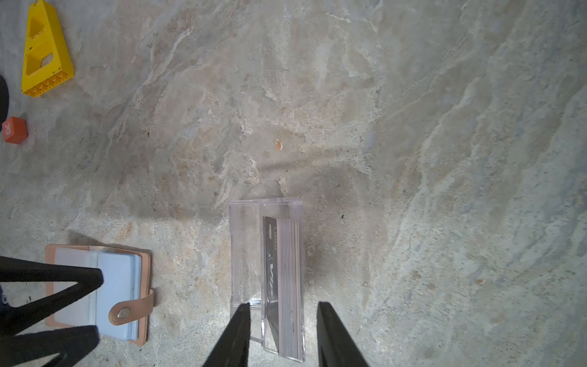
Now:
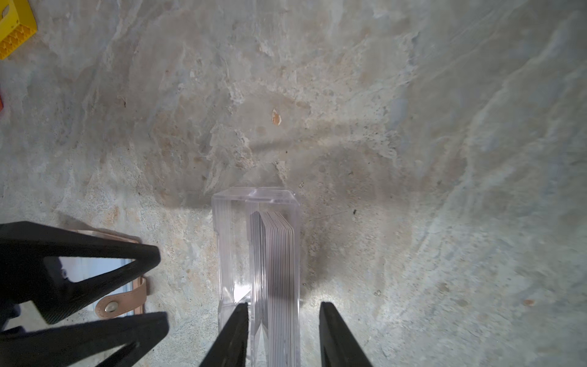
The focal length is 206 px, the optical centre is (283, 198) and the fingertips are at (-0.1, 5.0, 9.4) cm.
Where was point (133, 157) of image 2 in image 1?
[151, 178]
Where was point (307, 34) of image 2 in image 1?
[301, 85]
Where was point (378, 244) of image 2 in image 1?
[362, 242]
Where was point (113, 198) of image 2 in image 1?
[128, 214]
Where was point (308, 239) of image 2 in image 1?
[305, 241]
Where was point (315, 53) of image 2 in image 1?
[308, 98]
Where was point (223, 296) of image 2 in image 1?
[233, 298]
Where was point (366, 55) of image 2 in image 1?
[345, 101]
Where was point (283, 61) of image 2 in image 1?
[284, 103]
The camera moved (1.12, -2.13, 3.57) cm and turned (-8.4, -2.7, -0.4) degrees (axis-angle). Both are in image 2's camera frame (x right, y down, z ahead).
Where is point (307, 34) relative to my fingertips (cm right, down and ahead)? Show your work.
In image 1: (301, 85)
Lens distortion: small
Without the rotation = (301, 85) rotated by (8.4, 2.7, 0.4) degrees = (314, 41)
Shift in x = 314 - 307 = 7 px, too small to triangulate
Depth ≈ 15.4 cm
Right of the camera ≈ 1.8 cm
Down from the camera ≈ -11.5 cm
Offset = (right, down, depth) - fingertips = (1.8, -11.5, 15.4) - (-0.1, 5.0, 9.4) = (1.9, -16.5, 6.0) cm
Between the fingers? no
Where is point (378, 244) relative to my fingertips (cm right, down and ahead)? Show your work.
In image 1: (362, 242)
Lens distortion: small
Without the rotation = (362, 242) rotated by (8.4, 2.7, 0.4) degrees = (371, 212)
Shift in y = 212 - 244 = -32 px
Pixels from centre = 212 - 198 = 14 px
Depth = (focal length * move down - pixels from centre * move ahead) / shift = (206 * (-2.13) - 14 * 3.57) / (-32) = (-438.78 - 49.98) / (-32) = -488.76 / (-32) = 15.3 cm
Right of the camera ≈ 7.1 cm
Down from the camera ≈ 3.2 cm
Offset = (right, down, depth) - fingertips = (7.1, 3.2, 15.3) - (-0.1, 5.0, 9.4) = (7.2, -1.8, 5.9) cm
Between the fingers? no
